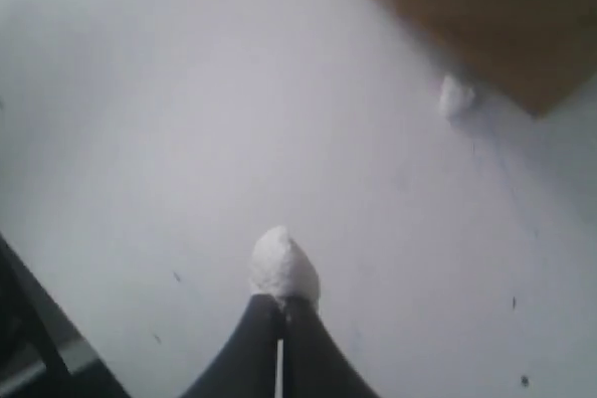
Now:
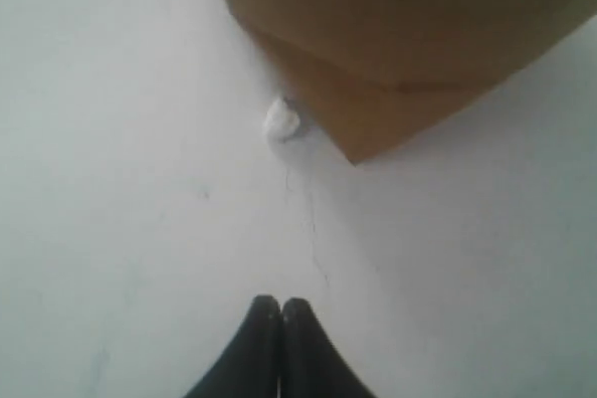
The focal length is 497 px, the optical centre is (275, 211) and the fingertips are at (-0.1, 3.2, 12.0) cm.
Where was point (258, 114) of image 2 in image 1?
[430, 96]
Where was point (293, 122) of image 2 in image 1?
[469, 95]
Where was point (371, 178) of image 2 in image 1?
[557, 127]
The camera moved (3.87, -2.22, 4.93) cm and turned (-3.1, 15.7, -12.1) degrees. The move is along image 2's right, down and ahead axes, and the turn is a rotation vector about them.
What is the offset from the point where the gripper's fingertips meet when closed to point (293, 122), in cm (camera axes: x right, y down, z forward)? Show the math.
Match in image 1: (469, 95)
Lens distortion: small
Without the rotation = (469, 95) rotated by (3.1, -15.7, 12.1) degrees = (347, 103)
Parallax in x = 347 - 293 = 54 px
Pixels from centre = 347 - 275 = 72 px
Depth = (focal length · move right - pixels from centre · move ahead) / parallax = (497 · 3.87 - 72 · 4.93) / 54 = (1923.39 - 354.96) / 54 = 1568.43 / 54 = 29.0 cm
Right of the camera = (x - centre x) · depth / focal length = (293 - 275) · 29.0 / 497 = 1.1 cm
Down from the camera = (y - centre y) · depth / focal length = (122 - 211) · 29.0 / 497 = -5.2 cm
From the fingertips = (right, down, depth) - fingertips = (1.1, -5.2, 29.0) - (-0.1, 3.2, 12.0) = (1.2, -8.4, 17.0) cm
Between the fingers? no
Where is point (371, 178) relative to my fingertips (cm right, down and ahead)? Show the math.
Match in image 1: (557, 127)
Lens distortion: small
Without the rotation = (557, 127) rotated by (3.1, -15.7, 12.1) degrees = (412, 151)
Parallax in x = 412 - 371 = 41 px
Pixels from centre = 412 - 275 = 137 px
Depth = (focal length · move right - pixels from centre · move ahead) / parallax = (497 · 3.87 - 137 · 4.93) / 41 = (1923.39 - 675.41) / 41 = 1247.98 / 41 = 30.4 cm
Right of the camera = (x - centre x) · depth / focal length = (371 - 275) · 30.4 / 497 = 5.9 cm
Down from the camera = (y - centre y) · depth / focal length = (178 - 211) · 30.4 / 497 = -2.0 cm
From the fingertips = (right, down, depth) - fingertips = (5.9, -2.0, 30.4) - (-0.1, 3.2, 12.0) = (6.0, -5.2, 18.4) cm
Between the fingers? no
